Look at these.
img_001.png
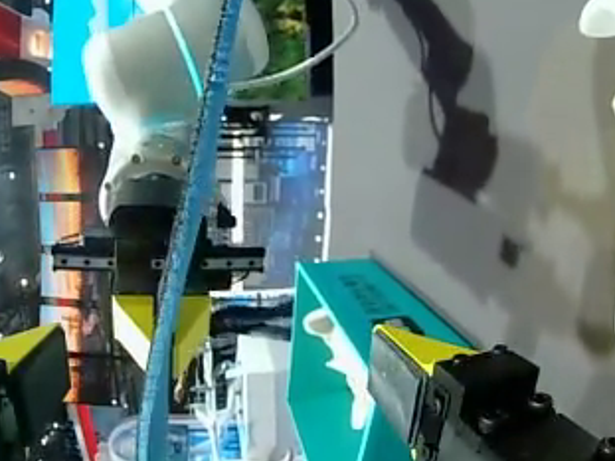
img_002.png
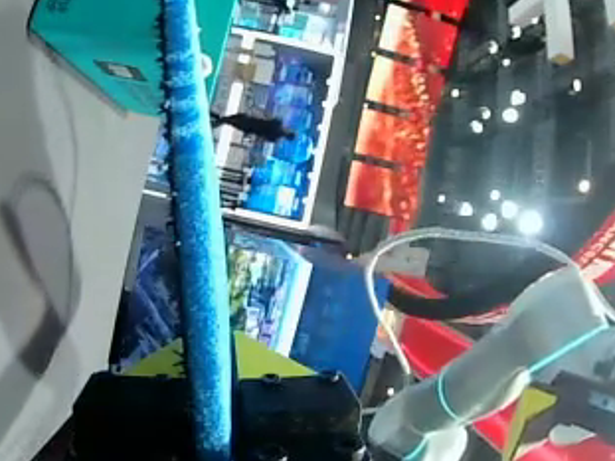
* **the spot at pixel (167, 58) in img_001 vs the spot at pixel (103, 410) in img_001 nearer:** The spot at pixel (167, 58) in img_001.
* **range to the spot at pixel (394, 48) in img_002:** 255.0 inches.
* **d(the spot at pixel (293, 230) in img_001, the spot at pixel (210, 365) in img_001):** 101.6 inches.
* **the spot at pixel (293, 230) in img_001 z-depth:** 195.6 inches.
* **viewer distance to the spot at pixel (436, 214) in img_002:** 278.8 inches.
